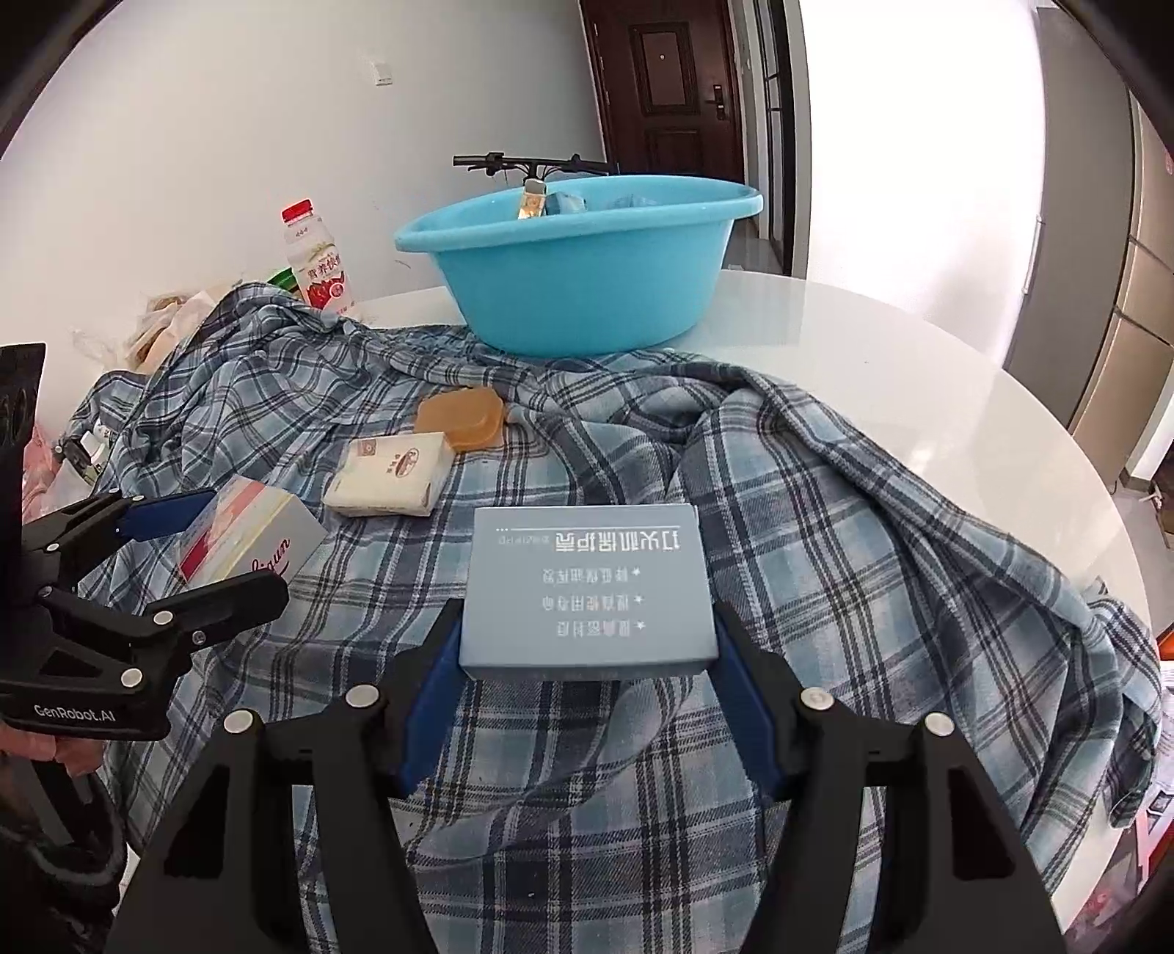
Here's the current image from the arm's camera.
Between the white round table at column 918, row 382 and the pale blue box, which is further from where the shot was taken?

white round table

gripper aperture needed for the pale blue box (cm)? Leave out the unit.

6.1

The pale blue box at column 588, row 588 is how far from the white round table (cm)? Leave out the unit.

34.2

